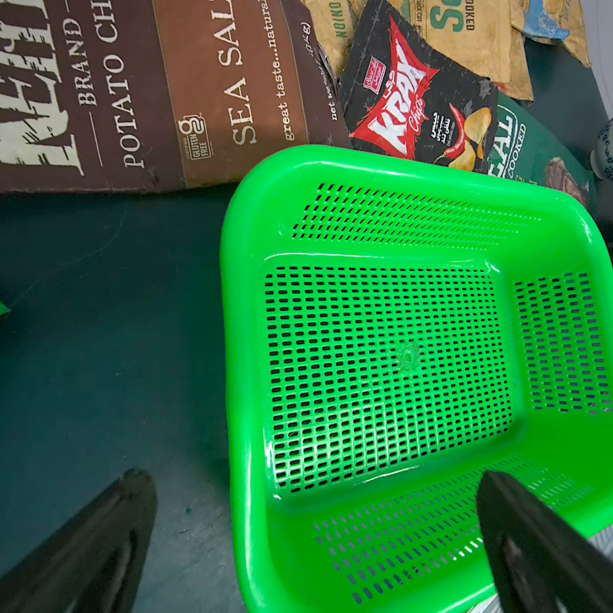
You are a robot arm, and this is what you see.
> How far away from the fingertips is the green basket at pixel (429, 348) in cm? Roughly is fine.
26
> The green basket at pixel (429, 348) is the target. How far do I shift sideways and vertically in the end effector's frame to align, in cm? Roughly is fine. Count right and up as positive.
(11, -10)
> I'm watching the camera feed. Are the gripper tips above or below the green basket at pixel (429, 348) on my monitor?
below
